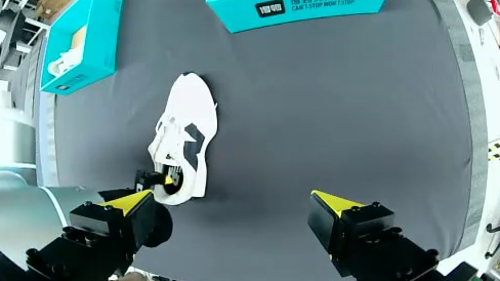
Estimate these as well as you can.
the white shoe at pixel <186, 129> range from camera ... 17.2 in.
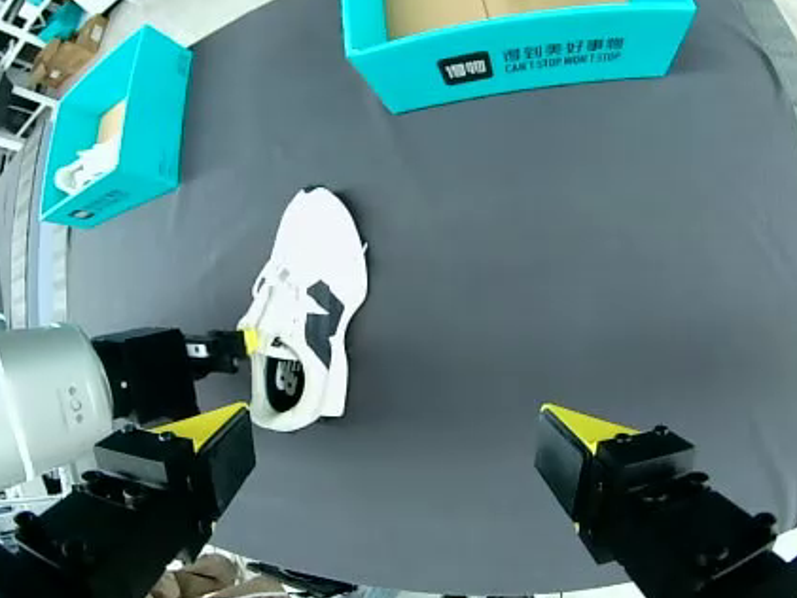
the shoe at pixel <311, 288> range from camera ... 17.0 in.
